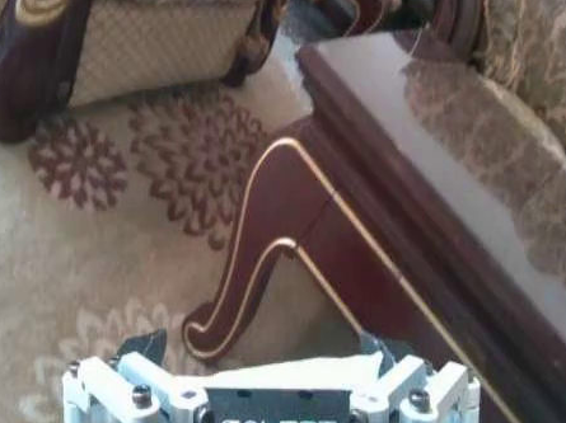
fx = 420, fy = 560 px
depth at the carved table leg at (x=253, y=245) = 67.2 cm.
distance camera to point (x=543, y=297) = 49.5 cm.
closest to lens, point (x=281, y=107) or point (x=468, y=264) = Point (x=468, y=264).
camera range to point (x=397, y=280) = 56.8 cm.
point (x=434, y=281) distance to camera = 53.9 cm.
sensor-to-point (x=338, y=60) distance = 54.4 cm.
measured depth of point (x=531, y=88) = 193.0 cm.
